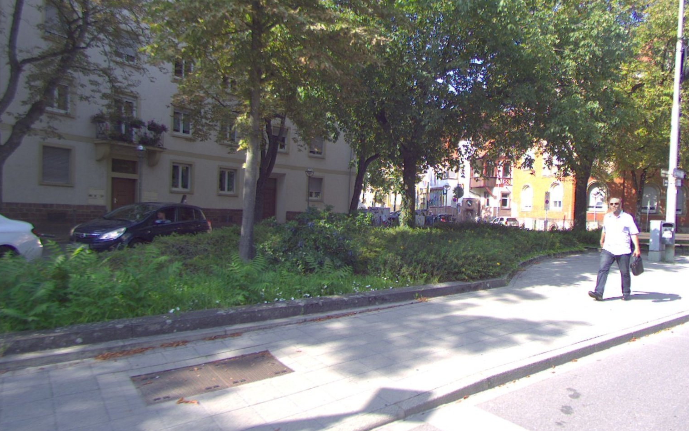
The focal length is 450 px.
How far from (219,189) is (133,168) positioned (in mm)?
9088

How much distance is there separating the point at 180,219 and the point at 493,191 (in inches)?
2031

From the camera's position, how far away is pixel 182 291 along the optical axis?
5.63 m

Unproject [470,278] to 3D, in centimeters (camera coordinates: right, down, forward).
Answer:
(221, 105, 774)

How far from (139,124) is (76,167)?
3351mm

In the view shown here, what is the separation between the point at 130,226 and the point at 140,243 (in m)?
2.11

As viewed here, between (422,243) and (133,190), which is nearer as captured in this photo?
(422,243)

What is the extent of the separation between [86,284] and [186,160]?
2244 cm

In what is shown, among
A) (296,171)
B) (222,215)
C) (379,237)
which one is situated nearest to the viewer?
(379,237)

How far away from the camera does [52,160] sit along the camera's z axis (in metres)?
20.7

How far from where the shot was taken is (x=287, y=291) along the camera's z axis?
243 inches

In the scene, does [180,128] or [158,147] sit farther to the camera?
[180,128]

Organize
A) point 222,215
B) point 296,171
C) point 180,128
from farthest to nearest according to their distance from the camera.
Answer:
point 296,171
point 222,215
point 180,128

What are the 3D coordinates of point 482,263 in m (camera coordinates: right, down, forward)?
(2.50, 0.84, 7.98)

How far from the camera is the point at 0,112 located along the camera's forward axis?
1544 centimetres

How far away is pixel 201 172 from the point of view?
26.8 meters

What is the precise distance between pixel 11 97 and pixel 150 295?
1841cm

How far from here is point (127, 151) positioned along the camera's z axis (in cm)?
2344

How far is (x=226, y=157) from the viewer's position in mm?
27949

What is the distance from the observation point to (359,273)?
8.41 meters

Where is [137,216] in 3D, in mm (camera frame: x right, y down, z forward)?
(-5466, 20, 12275)

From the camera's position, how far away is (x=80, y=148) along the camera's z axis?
21.5m

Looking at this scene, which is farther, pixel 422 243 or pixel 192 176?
pixel 192 176
